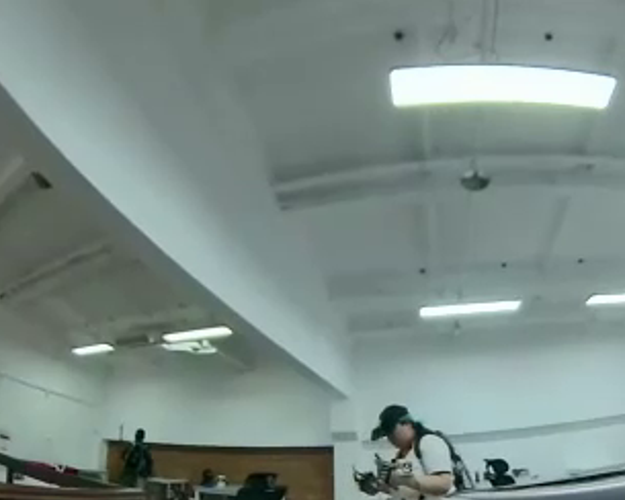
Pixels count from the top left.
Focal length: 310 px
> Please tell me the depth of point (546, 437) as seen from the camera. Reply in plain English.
In this image, the depth of point (546, 437) is roughly 312.7 cm.
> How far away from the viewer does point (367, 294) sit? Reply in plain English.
Point (367, 294) lies at roughly 414.3 cm from the camera.
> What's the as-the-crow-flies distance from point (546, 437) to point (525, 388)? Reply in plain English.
The real-world distance between point (546, 437) and point (525, 388) is approximately 85.7 cm.
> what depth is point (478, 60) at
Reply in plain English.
The distance between the lens and point (478, 60) is 208.1 cm.
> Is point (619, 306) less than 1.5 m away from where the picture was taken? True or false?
false
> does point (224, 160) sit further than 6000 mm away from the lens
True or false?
false
